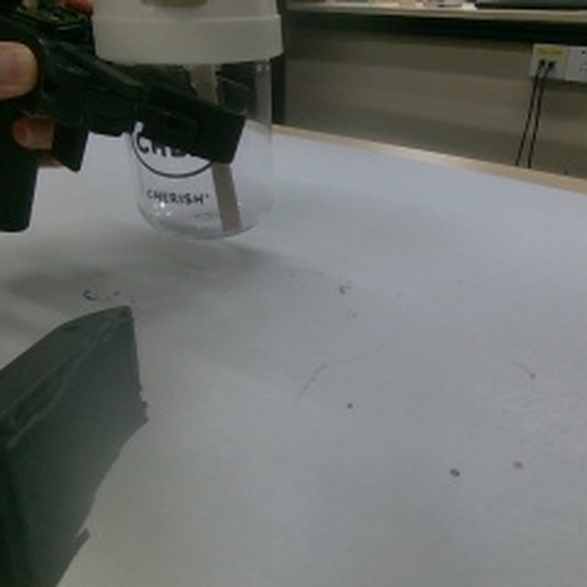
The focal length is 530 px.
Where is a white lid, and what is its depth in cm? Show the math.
Location: (150, 30)
Edge pixels: (94, 31), (280, 31)
Size in the image = 280 - 94 = 186 px
Physical size ≈ 7.8 cm
Distance from the camera = focal length × physical size / size in the image = 530 × 7.8 / 186 = 22.2 cm
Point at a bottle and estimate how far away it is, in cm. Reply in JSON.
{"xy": [211, 40], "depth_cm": 21.5}
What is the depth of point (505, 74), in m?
1.41
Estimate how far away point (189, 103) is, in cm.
21.7
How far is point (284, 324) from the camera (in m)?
0.25
